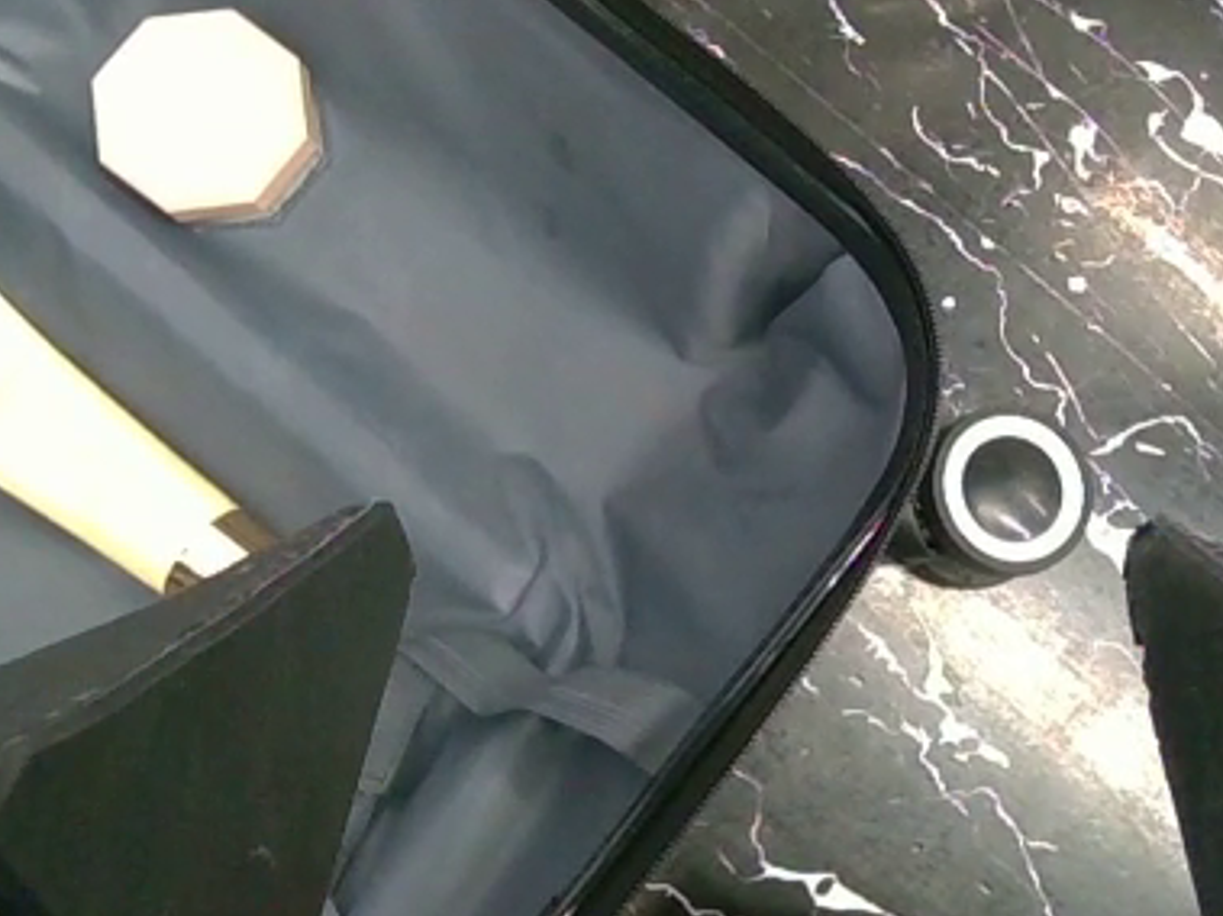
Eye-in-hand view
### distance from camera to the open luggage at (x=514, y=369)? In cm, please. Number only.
42

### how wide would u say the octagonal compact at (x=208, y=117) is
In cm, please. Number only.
7

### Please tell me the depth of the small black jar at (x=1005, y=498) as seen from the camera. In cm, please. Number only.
39

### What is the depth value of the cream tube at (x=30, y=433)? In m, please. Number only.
0.39

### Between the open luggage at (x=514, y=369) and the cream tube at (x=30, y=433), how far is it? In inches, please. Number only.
6

